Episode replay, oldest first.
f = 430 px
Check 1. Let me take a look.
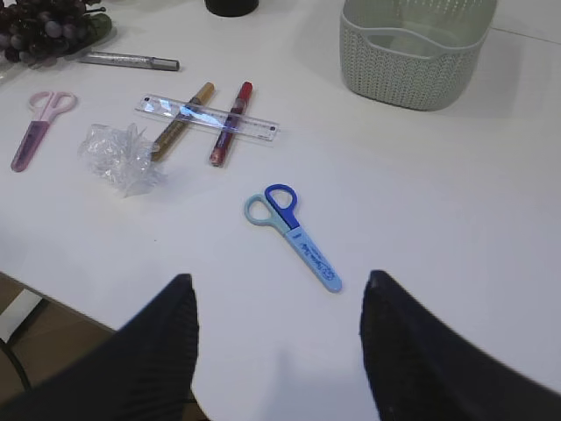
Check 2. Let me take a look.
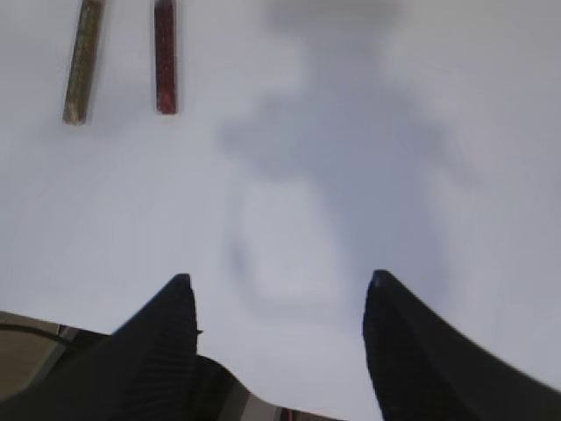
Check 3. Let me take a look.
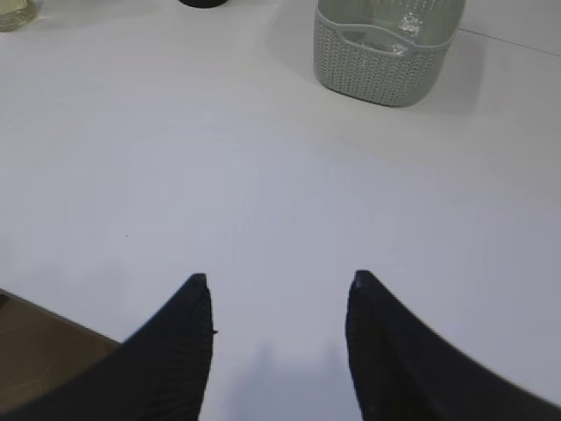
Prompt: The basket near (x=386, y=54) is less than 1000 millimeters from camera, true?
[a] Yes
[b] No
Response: [a] Yes

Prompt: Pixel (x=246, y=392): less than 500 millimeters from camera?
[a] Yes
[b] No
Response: [a] Yes

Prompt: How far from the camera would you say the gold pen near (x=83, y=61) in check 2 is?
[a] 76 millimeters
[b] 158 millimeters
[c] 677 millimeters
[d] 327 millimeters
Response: [d] 327 millimeters

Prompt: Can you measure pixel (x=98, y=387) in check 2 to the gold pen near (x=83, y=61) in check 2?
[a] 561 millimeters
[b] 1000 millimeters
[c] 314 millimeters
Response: [c] 314 millimeters

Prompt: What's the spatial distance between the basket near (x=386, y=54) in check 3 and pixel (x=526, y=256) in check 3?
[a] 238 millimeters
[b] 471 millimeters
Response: [a] 238 millimeters

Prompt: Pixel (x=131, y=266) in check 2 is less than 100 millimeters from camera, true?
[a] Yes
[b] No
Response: [b] No

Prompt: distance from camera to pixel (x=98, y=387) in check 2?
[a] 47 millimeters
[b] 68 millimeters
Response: [b] 68 millimeters

